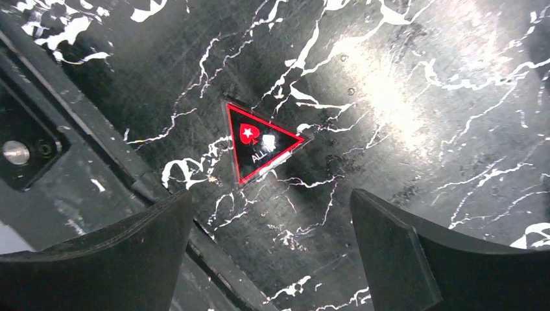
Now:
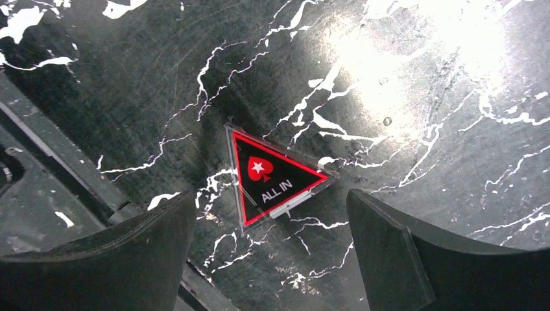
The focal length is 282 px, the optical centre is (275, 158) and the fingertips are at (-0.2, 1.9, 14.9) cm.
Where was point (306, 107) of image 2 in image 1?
[284, 83]
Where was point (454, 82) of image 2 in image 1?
[403, 56]
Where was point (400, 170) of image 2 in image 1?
[366, 133]
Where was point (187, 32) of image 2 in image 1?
[191, 29]
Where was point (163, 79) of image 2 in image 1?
[174, 65]
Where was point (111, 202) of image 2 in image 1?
[134, 173]
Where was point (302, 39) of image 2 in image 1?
[278, 29]
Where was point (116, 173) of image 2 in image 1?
[138, 144]
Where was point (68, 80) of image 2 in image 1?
[105, 69]
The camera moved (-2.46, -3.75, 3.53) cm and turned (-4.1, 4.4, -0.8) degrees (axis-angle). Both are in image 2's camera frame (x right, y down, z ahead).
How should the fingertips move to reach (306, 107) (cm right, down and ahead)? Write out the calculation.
In image 1: (284, 83)
Lens distortion: small
Corrected for the turn = (284, 83) rotated by (4.1, -4.4, 0.8) degrees = (263, 61)
Disparity in y = 61 - 107 = -46 px
Pixels from centre = 61 - 158 = -97 px
Depth = (focal length × move down - pixels from centre × move ahead) / disparity = (282 × (-3.75) - (-97) × 3.53) / (-46) = (-1057.5 - (-342.41)) / (-46) = -715.09 / (-46) = 15.5 cm
Right of the camera = (x - centre x) × depth / focal length = (306 - 275) × 15.5 / 282 = 1.7 cm
Down from the camera = (y - centre y) × depth / focal length = (107 - 158) × 15.5 / 282 = -2.8 cm
Offset = (right, down, depth) - fingertips = (1.7, -2.8, 15.5) - (-0.2, 1.9, 14.9) = (1.9, -4.7, 0.6) cm
Between the fingers? no
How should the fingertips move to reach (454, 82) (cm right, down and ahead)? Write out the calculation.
In image 1: (403, 56)
Lens distortion: small
Corrected for the turn = (403, 56) rotated by (4.1, -4.4, 0.8) degrees = (382, 38)
Disparity in x = 382 - 454 = -72 px
Pixels from centre = 382 - 275 = 107 px
Depth = (focal length × move right - pixels from centre × move ahead) / disparity = (282 × (-2.46) - 107 × 3.53) / (-72) = (-693.72 - 377.71) / (-72) = -1071.43 / (-72) = 14.9 cm
Right of the camera ≈ 9.6 cm
Down from the camera ≈ -4.1 cm
Offset = (right, down, depth) - fingertips = (9.6, -4.1, 14.9) - (-0.2, 1.9, 14.9) = (9.8, -6.0, 0.0) cm
Between the fingers? no
